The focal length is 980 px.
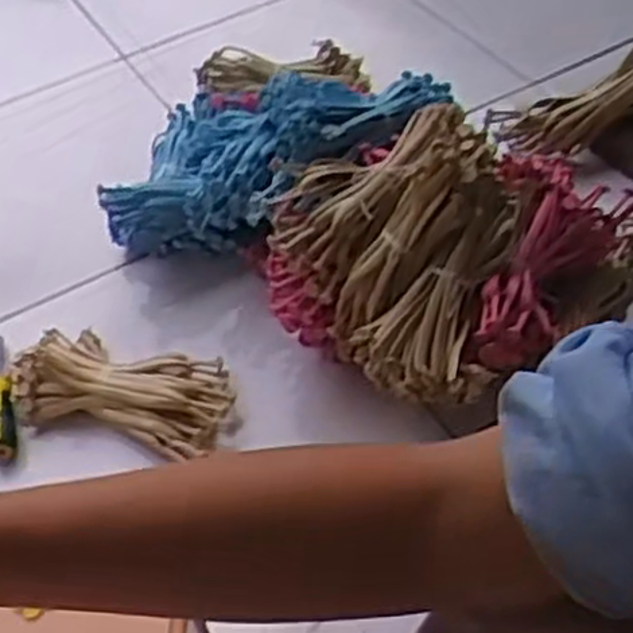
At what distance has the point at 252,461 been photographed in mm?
364

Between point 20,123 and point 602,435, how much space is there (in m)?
1.11

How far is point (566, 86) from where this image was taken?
47.15 inches

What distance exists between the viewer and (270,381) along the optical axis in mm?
1116

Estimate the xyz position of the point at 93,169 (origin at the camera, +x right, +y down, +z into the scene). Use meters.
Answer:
(-0.295, -0.195, 1.318)

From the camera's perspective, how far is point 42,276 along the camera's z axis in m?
1.39

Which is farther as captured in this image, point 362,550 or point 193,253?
point 193,253

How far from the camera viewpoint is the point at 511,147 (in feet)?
3.47

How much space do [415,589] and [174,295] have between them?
77.1cm

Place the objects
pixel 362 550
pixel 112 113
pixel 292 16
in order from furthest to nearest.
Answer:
pixel 292 16
pixel 112 113
pixel 362 550

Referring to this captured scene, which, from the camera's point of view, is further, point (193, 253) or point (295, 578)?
point (193, 253)

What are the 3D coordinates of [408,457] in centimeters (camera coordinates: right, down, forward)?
(3.4, 5.2, 36.2)

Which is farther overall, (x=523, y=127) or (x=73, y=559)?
(x=523, y=127)

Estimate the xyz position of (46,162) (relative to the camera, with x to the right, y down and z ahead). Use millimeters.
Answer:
(-351, -200, 1297)

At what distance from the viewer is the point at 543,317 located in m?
0.84

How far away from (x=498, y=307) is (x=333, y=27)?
2.746ft

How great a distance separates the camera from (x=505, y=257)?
2.689ft

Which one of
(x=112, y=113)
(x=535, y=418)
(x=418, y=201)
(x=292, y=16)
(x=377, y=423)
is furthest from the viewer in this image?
(x=292, y=16)

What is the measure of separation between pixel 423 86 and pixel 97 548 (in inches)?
28.17

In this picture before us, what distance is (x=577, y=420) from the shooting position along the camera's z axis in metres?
0.30

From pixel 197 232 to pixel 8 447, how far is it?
0.27 m

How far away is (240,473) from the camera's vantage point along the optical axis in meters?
0.36

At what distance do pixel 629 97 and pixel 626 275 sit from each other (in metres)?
0.22
